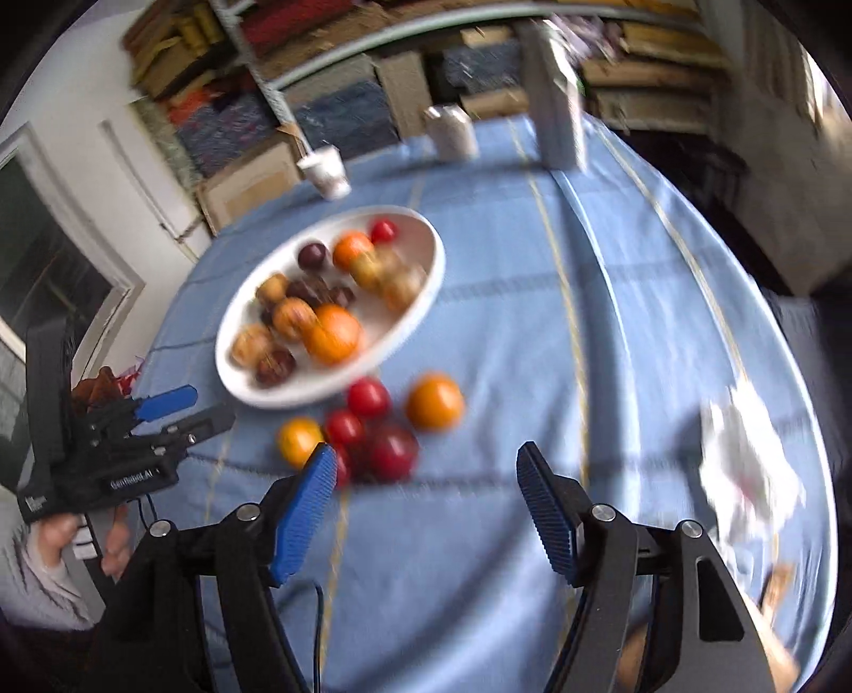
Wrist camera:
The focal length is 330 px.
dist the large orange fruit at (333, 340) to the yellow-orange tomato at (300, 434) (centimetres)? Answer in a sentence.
The direct distance between the large orange fruit at (333, 340) and the yellow-orange tomato at (300, 434) works out to 7.3 cm.
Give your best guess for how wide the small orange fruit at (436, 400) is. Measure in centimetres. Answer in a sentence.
The physical width of the small orange fruit at (436, 400) comes out to 3.6 cm.
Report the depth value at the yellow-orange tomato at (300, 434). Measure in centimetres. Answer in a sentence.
The estimated depth of the yellow-orange tomato at (300, 434) from the camera is 21.1 cm.
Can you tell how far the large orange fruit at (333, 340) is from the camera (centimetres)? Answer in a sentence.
Relative to the camera, the large orange fruit at (333, 340) sits at a depth of 23.7 cm.
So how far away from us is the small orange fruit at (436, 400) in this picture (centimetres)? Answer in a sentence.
Relative to the camera, the small orange fruit at (436, 400) sits at a depth of 19.6 cm.
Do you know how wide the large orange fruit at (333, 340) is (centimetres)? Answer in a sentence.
The large orange fruit at (333, 340) is approximately 3.8 cm in width.
